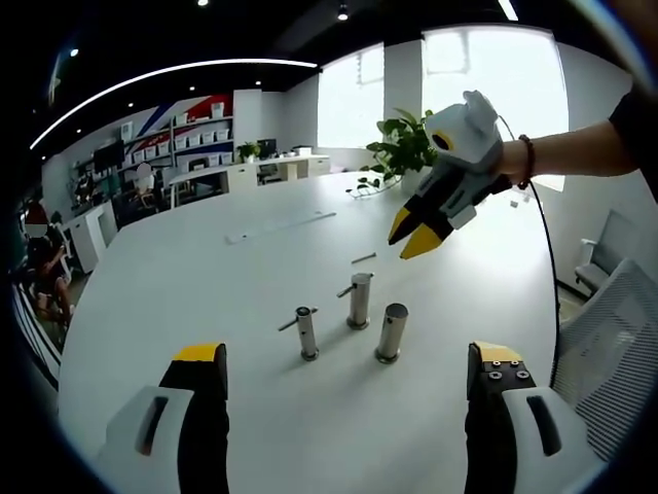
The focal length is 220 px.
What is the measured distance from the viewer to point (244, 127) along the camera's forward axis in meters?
4.12

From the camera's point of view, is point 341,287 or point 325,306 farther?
point 341,287

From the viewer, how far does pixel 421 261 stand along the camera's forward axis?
1.219ft

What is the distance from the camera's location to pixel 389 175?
75.0 centimetres

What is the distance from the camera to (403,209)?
0.26 meters

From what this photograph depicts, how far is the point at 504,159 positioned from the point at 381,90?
3416 mm

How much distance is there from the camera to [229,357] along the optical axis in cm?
19.0

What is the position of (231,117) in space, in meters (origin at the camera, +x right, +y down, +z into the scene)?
(-2.491, -2.998, 3.780)

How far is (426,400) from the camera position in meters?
0.15

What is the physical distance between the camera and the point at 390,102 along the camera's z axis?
2.44 metres

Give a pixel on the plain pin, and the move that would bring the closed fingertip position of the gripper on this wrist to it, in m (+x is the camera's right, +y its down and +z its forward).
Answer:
(390, 331), offset (0.038, 0.011, 0.062)

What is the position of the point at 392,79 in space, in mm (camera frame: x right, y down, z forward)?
(681, -2347, 2258)

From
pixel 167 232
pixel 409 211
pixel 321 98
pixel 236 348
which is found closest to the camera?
pixel 236 348

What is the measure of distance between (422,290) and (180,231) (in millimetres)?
636

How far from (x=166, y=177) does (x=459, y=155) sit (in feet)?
16.06

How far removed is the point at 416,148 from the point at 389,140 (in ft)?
0.54

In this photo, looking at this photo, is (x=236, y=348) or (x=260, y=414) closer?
(x=260, y=414)

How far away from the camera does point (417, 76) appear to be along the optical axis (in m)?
1.99
